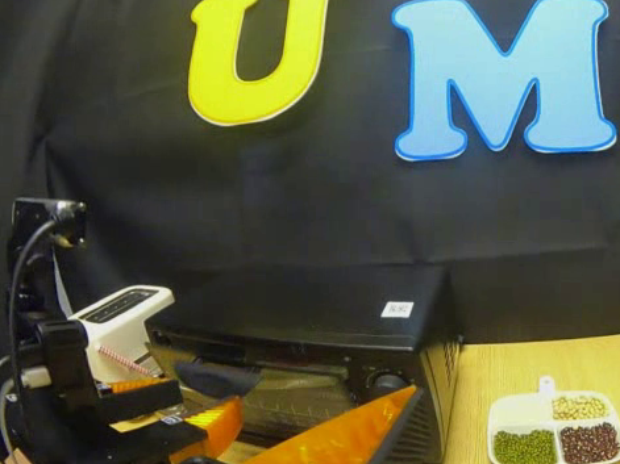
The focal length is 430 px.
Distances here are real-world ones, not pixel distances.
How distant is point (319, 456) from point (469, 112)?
56.2 centimetres

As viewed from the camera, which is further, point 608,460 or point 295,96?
point 295,96

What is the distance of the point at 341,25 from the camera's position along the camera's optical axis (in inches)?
24.08

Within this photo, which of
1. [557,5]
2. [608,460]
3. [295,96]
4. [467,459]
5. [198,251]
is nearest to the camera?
[608,460]

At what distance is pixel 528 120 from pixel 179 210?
2.146ft

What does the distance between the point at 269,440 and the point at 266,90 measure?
1.879 feet

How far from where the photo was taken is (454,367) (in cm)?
52.0

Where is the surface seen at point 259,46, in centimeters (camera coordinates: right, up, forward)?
(-12.1, 34.9, 67.9)

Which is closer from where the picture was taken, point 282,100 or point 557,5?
point 557,5

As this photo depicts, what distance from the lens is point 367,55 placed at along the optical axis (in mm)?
601

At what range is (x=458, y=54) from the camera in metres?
0.539

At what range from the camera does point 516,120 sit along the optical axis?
522 millimetres

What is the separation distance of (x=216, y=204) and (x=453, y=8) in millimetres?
540

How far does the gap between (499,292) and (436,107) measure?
33.2 cm

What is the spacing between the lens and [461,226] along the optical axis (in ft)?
1.927

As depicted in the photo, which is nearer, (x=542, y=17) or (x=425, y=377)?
(x=425, y=377)

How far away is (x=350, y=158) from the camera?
2.099 ft

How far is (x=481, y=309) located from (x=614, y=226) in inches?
9.99

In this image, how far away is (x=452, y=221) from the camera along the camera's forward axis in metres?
0.592

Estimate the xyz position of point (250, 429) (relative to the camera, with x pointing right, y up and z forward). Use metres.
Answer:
(-0.096, -0.247, 0.444)

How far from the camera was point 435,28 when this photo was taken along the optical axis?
0.547 m

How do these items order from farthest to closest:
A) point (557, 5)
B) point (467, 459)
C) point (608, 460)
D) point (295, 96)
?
point (295, 96) → point (557, 5) → point (467, 459) → point (608, 460)

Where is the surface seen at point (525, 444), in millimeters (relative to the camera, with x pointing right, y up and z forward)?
(198, -266, 356)
